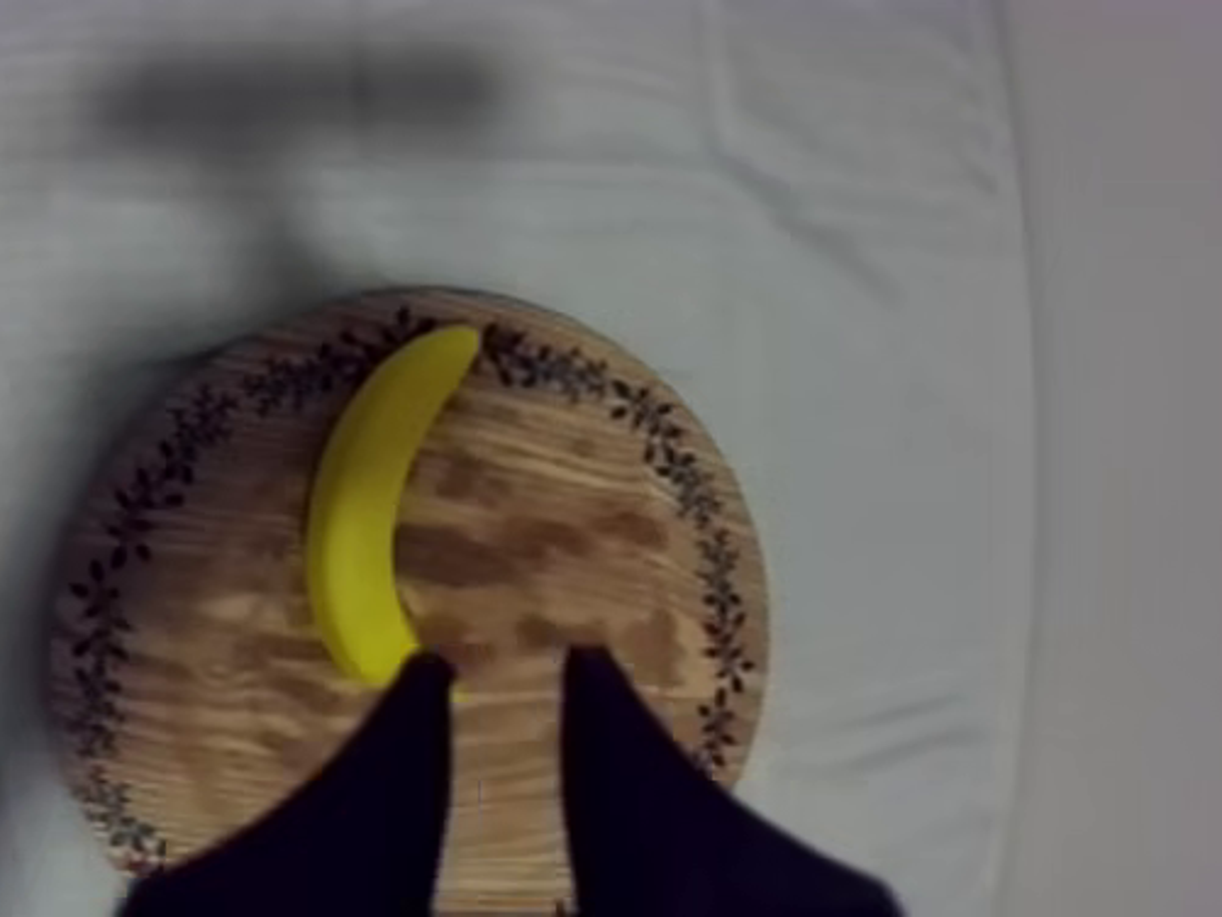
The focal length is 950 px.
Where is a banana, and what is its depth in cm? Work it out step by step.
Location: (364, 498)
Opposite edges: (344, 668), (411, 339)
Apparent size = √((411 - 344)² + (668 - 339)²) = 336 px
Physical size ≈ 12.2 cm
Distance from the camera = focal length · physical size / apparent size = 950 · 12.2 / 336 = 34.5 cm
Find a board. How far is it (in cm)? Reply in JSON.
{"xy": [552, 525], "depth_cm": 38.8}
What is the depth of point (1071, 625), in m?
0.485
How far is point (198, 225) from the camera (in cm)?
33.0
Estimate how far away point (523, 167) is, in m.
0.374
